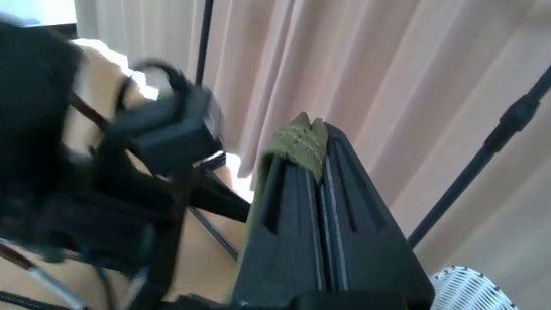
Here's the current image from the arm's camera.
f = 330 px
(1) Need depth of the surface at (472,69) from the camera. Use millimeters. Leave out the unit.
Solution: 655
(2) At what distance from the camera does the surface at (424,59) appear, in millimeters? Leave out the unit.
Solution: 711
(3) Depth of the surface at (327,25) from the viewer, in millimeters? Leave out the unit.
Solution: 799
